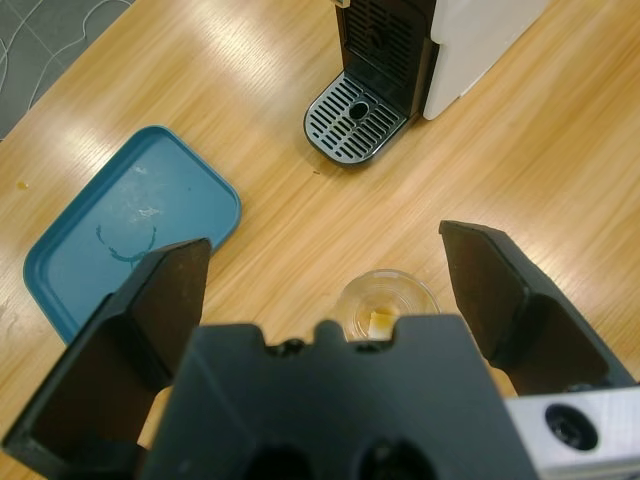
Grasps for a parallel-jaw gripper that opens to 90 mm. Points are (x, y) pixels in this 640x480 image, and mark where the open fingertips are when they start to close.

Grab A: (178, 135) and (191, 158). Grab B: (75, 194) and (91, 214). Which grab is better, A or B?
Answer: B

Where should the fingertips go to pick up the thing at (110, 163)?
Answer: [[174, 158], [195, 135]]

